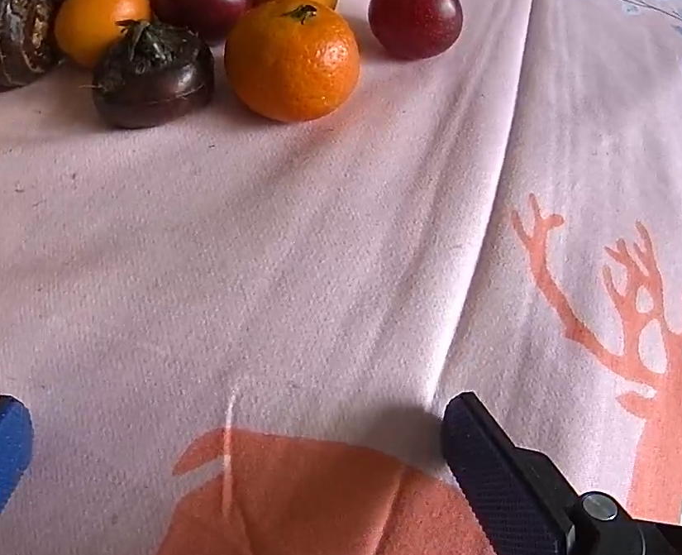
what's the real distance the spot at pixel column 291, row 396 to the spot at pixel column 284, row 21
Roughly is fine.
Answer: It's about 11 centimetres.
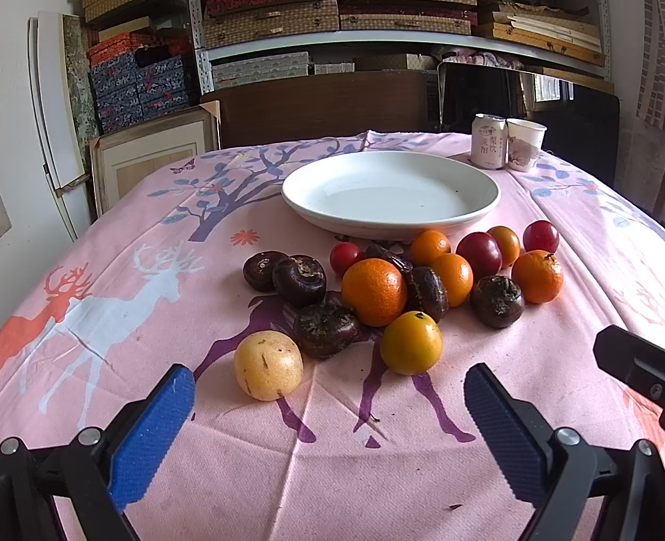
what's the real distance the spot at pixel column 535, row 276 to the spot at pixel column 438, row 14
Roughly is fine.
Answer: It's about 134 centimetres.
